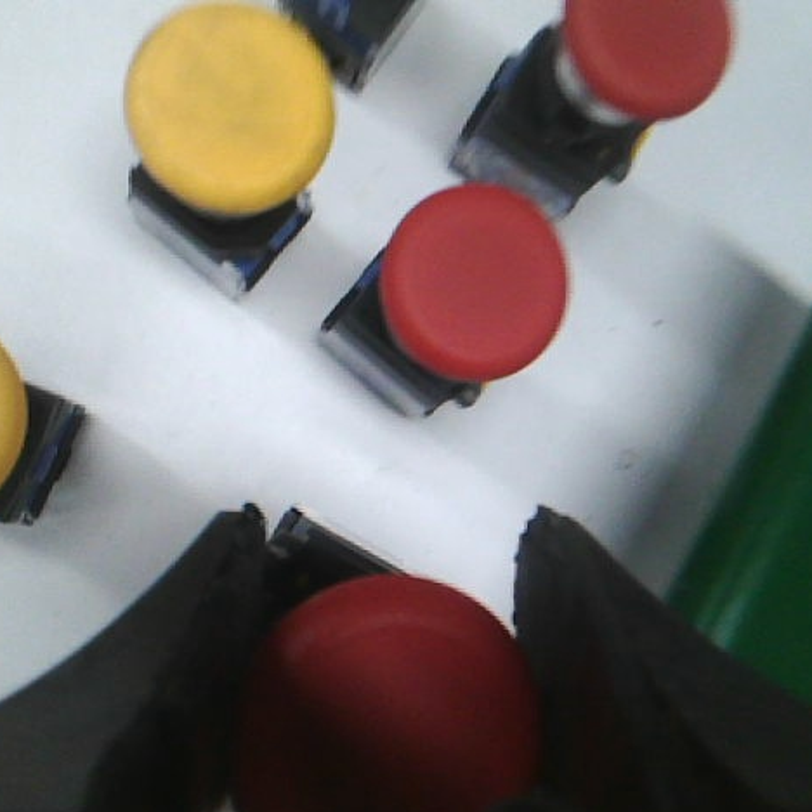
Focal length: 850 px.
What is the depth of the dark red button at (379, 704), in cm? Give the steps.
Physical size ≈ 3.7 cm
Opposite edges: (243, 704), (536, 704)
Size in the image = 536 - 243 = 293 px
Depth = focal length · physical size / size in the image = 850 · 3.7 / 293 = 10.7 cm
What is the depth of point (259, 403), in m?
0.23
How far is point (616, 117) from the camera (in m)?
0.18
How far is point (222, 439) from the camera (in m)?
0.22
